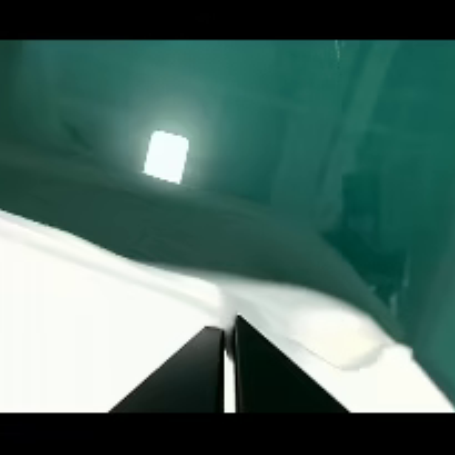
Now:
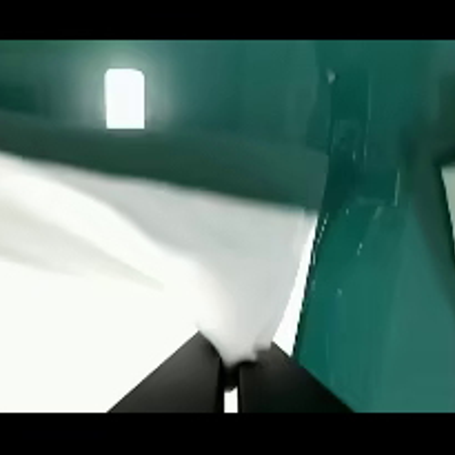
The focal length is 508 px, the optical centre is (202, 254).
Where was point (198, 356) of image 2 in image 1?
on the gripper
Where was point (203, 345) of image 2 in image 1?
on the gripper
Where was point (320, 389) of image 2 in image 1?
on the gripper
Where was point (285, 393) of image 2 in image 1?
on the gripper
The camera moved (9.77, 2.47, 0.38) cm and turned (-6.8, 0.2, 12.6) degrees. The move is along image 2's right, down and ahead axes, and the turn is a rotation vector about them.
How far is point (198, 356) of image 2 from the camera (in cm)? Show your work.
In image 1: it moves with the camera, so can't triangulate
Depth ≈ 13.2 cm
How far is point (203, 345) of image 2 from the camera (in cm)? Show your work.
In image 1: it moves with the camera, so can't triangulate
Depth ≈ 14.0 cm
